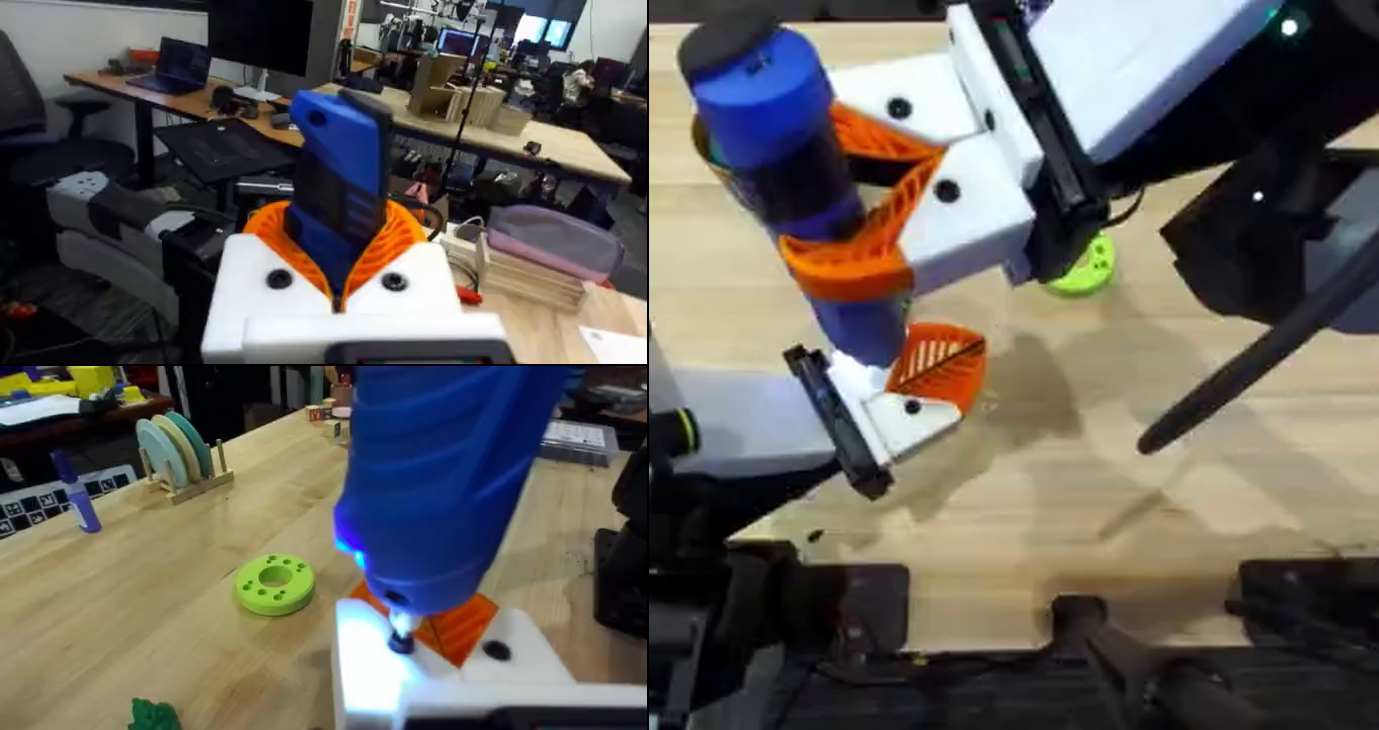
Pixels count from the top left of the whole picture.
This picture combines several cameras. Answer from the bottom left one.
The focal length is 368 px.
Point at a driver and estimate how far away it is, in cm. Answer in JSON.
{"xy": [444, 477], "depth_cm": 10.0}
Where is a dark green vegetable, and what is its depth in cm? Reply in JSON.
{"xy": [152, 714], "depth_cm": 27.5}
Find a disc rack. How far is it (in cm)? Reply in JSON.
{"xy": [182, 452], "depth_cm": 56.1}
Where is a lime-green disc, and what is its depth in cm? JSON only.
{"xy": [275, 584], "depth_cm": 42.9}
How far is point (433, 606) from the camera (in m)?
0.14
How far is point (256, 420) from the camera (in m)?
2.21
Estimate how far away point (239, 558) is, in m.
0.47
